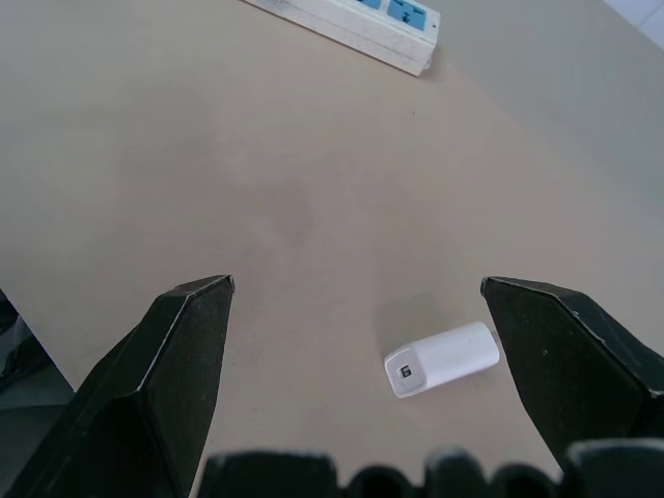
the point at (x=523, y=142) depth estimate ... 367 millimetres
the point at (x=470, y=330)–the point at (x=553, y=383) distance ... 134 millimetres
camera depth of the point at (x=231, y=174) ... 253 millimetres
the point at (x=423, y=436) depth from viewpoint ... 215 millimetres
